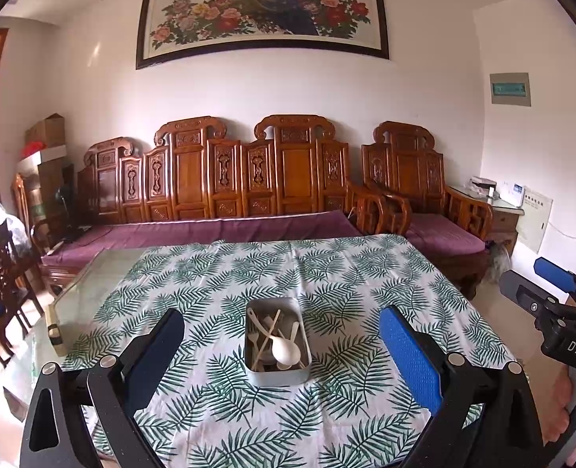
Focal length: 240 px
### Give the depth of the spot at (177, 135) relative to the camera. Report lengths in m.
About 1.43 m

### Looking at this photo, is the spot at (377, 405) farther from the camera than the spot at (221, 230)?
No

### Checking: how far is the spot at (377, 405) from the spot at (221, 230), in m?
About 1.18 m

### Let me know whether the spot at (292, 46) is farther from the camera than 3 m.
No

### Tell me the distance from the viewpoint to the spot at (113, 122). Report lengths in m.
About 1.35 m

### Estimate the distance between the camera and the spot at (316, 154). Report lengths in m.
About 1.52 m

